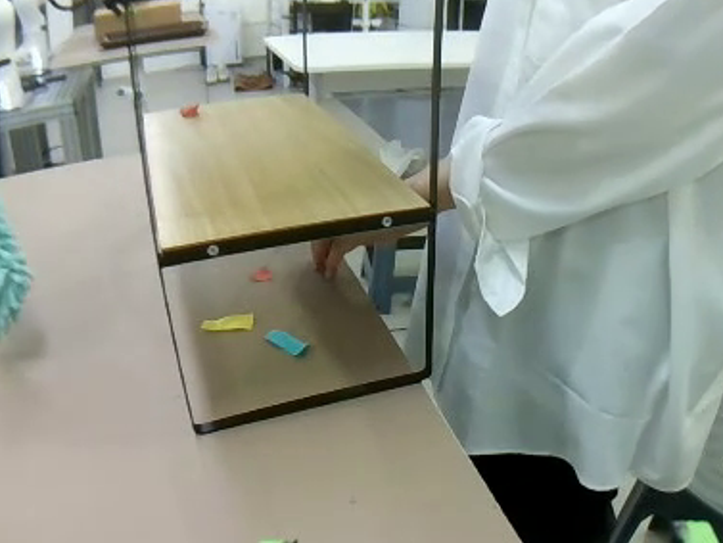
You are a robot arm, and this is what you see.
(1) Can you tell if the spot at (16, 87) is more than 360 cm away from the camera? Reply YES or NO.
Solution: NO
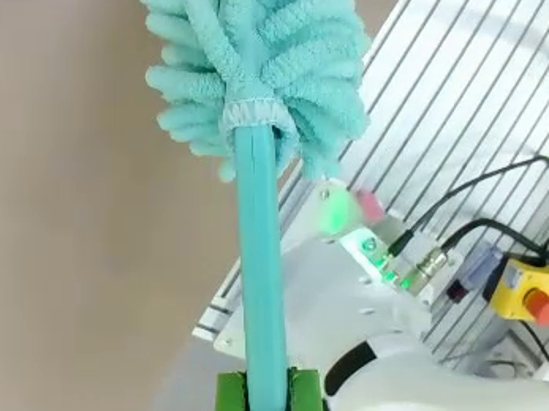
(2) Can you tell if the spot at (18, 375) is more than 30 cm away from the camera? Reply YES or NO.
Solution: YES
